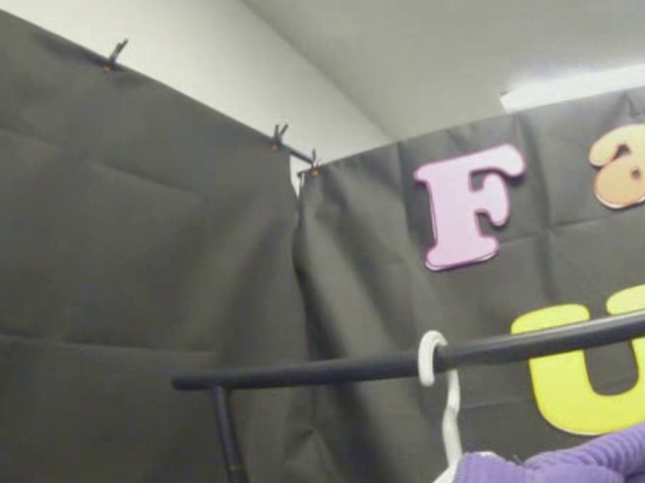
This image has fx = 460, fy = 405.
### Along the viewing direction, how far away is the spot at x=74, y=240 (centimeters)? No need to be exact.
Measured from the camera, the spot at x=74, y=240 is 78 cm away.

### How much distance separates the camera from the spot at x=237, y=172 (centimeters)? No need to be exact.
The spot at x=237, y=172 is at a depth of 121 cm.

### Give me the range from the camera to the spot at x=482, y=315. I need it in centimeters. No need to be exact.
Seen from the camera, the spot at x=482, y=315 lies at a depth of 90 cm.

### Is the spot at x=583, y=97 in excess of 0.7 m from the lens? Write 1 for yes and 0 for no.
1

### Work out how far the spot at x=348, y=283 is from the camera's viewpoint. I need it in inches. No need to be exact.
Along the camera's viewing axis, the spot at x=348, y=283 is 44 in out.

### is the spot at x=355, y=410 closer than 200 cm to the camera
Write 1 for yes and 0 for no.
1

